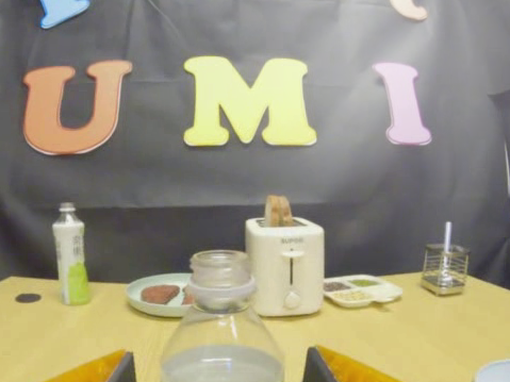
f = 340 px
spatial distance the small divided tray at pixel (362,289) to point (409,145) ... 548 mm.
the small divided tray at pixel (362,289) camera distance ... 640 mm.
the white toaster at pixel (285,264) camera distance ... 531 mm.
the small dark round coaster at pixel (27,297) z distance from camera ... 536 mm.
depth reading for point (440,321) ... 474 mm.
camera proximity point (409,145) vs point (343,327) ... Point (343,327).
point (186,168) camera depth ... 824 mm.
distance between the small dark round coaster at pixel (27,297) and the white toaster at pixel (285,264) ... 505 mm.
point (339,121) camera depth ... 912 mm.
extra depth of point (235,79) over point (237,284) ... 750 mm.
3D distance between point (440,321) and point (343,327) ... 176 mm.
